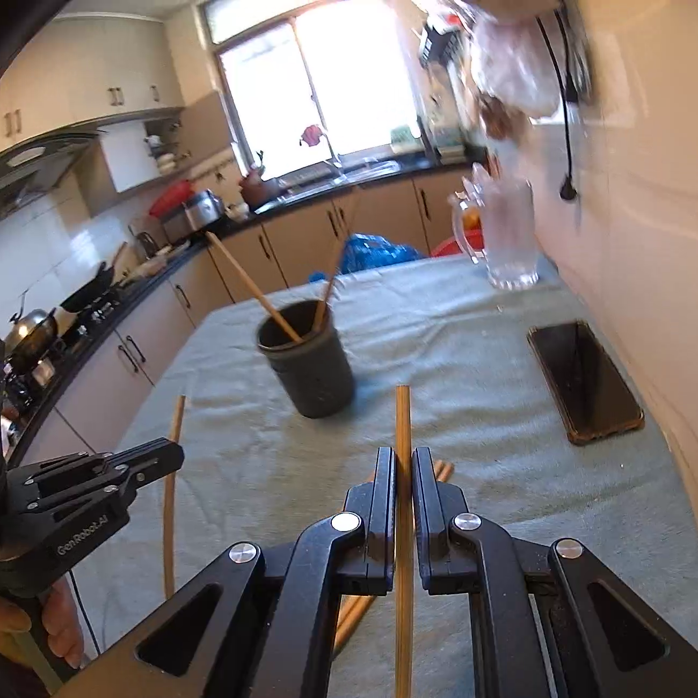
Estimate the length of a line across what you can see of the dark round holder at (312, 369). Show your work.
Real size ≈ 12.1 cm
Opposite edges: (287, 306), (324, 416)
Apparent size = √((324 − 287)² + (416 − 306)²) = 116 px
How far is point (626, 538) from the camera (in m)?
0.17
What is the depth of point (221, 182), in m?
1.64
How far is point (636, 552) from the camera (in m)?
0.16
